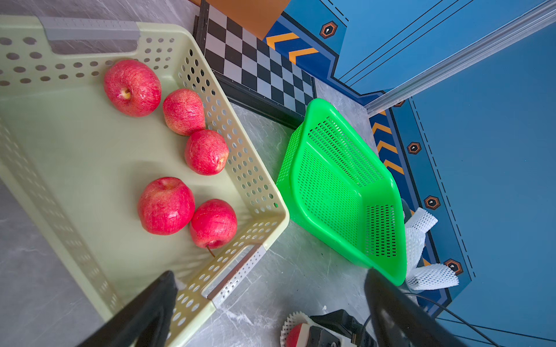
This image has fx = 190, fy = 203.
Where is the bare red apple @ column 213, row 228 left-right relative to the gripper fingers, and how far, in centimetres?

7.2 centimetres to the left

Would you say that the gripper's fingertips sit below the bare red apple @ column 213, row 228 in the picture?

yes

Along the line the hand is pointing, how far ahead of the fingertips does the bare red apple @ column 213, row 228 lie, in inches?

4.8 inches

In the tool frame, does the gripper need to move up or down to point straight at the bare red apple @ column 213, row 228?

down

